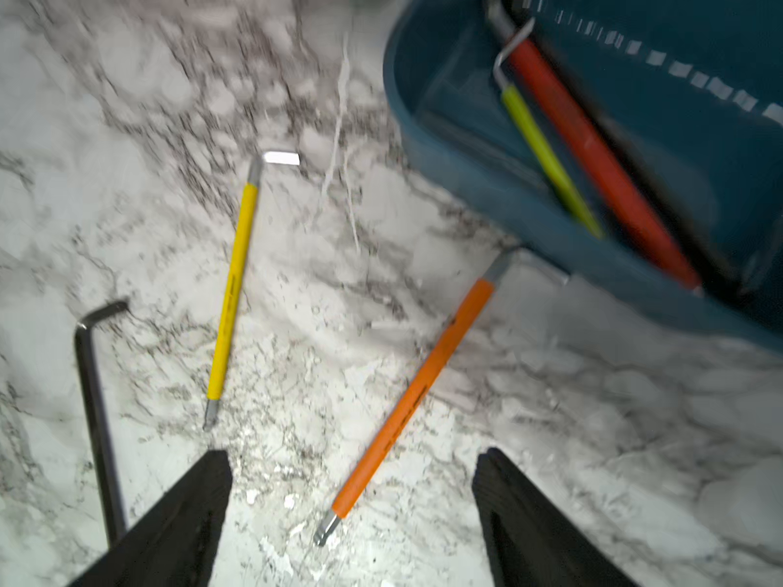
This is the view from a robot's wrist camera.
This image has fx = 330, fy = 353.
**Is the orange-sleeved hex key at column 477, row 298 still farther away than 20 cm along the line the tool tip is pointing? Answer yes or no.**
no

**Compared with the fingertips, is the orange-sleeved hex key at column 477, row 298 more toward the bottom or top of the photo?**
top

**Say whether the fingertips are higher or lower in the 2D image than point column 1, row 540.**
higher

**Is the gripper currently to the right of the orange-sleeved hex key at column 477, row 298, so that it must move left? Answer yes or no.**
no

